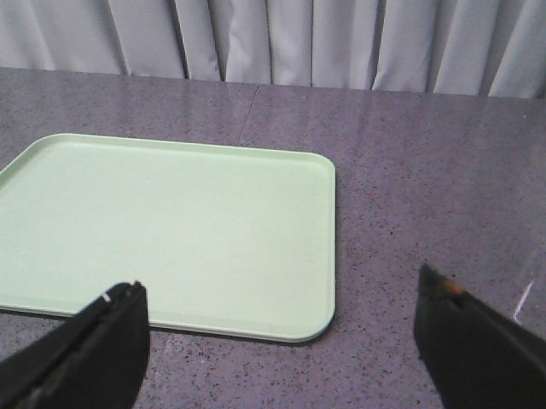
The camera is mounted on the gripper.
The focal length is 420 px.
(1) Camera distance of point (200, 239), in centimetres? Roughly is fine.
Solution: 41 centimetres.
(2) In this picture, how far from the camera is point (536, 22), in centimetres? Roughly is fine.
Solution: 61 centimetres.
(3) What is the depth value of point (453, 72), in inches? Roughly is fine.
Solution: 27 inches.
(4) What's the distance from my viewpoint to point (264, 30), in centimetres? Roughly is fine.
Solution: 68 centimetres.
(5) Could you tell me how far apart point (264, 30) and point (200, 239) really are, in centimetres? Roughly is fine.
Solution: 42 centimetres.
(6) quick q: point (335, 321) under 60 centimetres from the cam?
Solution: Yep.
